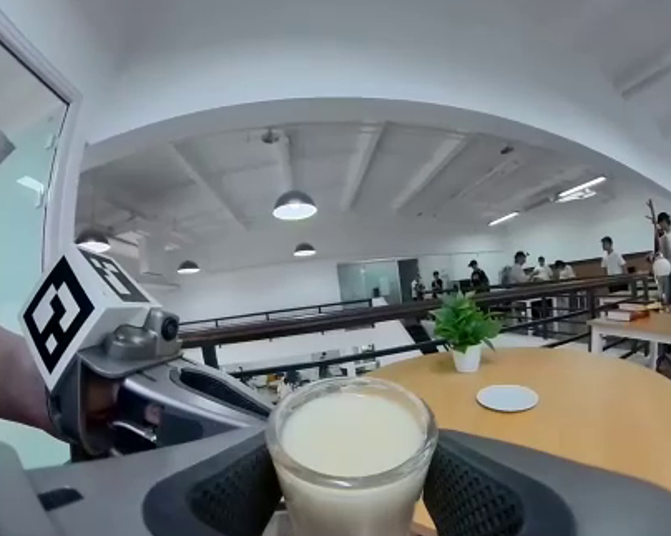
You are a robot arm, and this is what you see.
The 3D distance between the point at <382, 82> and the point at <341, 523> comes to 180.0 cm.
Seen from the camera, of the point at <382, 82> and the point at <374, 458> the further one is the point at <382, 82>.
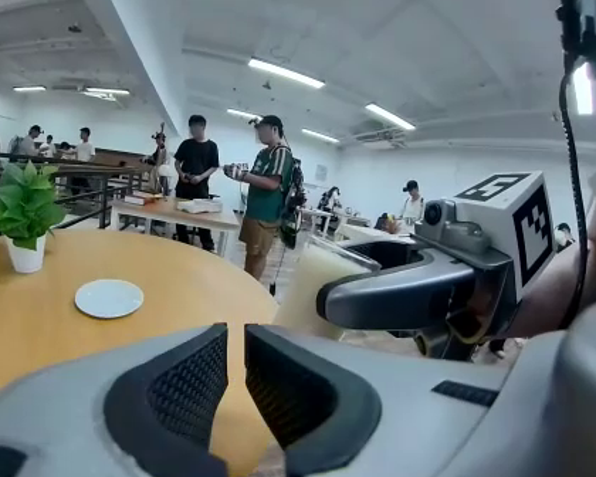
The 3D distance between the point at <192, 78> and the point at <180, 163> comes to 307.6 cm.
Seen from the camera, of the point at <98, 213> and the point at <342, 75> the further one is the point at <342, 75>.
